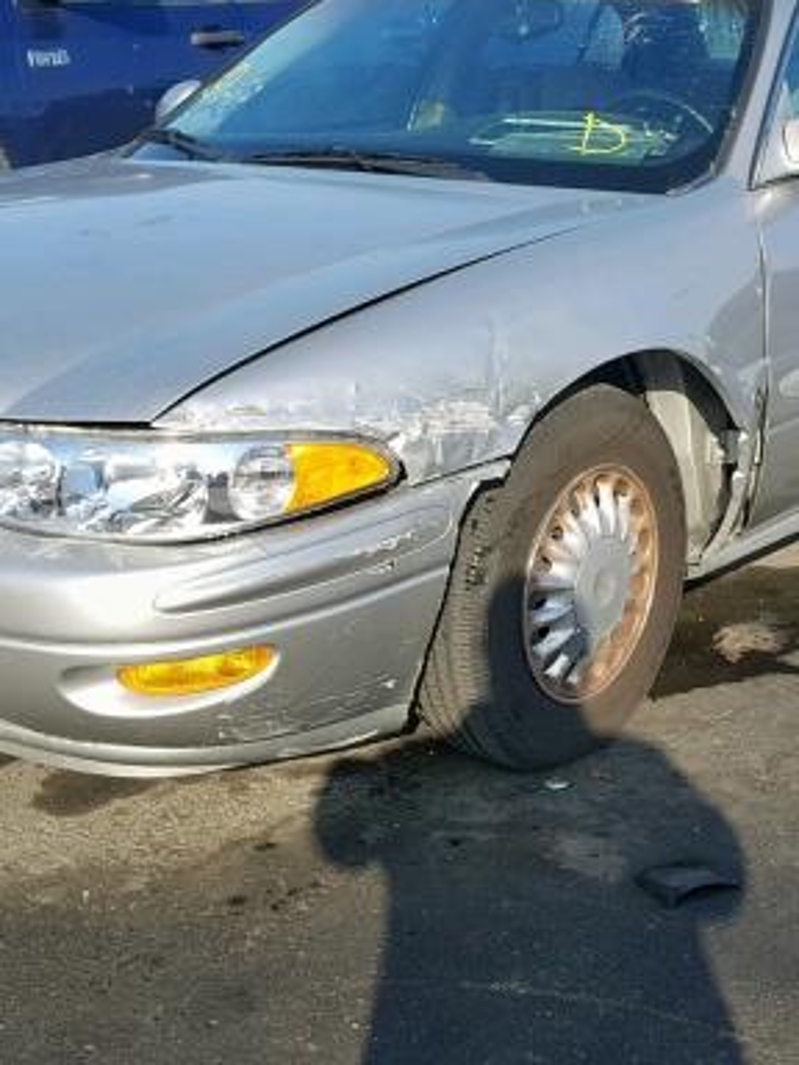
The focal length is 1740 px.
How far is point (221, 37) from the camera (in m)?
7.090
